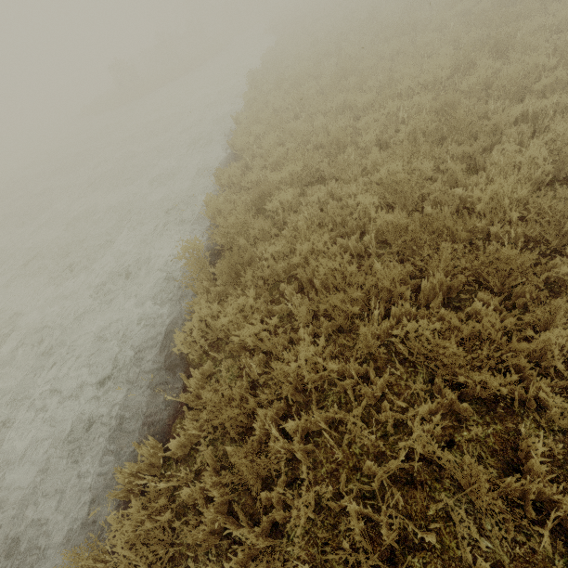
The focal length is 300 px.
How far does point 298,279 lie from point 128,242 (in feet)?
18.6

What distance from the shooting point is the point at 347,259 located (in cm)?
413

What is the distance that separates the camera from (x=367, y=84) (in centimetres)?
844

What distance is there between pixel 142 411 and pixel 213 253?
3163 mm

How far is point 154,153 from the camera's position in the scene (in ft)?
43.2

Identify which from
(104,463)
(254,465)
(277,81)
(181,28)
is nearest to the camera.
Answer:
(254,465)

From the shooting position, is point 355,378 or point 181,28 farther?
point 181,28

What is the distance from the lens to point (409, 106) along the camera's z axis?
6.71m

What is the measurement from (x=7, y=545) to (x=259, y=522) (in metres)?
3.32

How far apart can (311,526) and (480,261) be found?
320 centimetres

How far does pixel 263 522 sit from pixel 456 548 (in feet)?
5.05

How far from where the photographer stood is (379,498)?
7.96 ft

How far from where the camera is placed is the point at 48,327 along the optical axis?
6.57 m

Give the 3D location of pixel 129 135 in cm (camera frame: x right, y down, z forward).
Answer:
(-908, -872, 1758)

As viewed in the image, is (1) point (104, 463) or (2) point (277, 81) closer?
(1) point (104, 463)

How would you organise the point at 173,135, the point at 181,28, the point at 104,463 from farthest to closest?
the point at 181,28
the point at 173,135
the point at 104,463

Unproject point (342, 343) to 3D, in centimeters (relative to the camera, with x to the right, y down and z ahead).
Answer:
(73, 76, 376)

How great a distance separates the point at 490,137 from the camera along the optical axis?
206 inches

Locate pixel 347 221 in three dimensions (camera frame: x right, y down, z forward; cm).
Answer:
(106, -104, 498)

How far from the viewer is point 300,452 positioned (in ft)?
9.39
